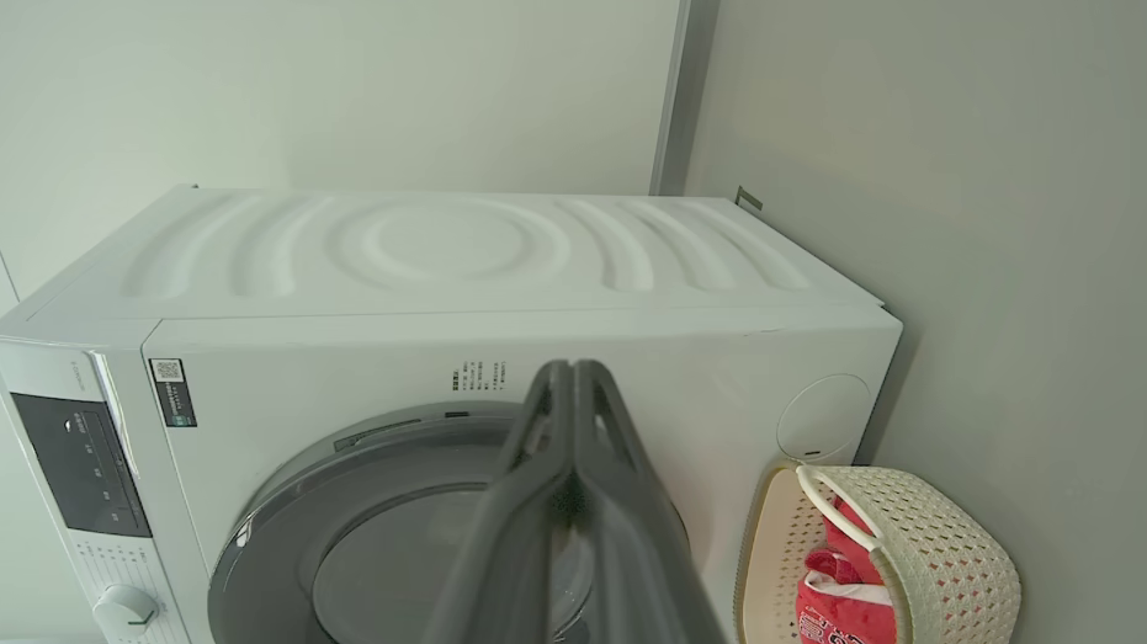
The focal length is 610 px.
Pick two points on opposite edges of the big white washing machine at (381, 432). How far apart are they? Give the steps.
Physical span ≈ 73.5 cm
Edge pixels: (62, 537), (848, 281)
Apparent span = √((848 − 62)² + (537 − 281)²) = 827 px
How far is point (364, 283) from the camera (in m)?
0.52
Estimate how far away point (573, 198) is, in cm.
74.3
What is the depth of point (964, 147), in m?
0.49
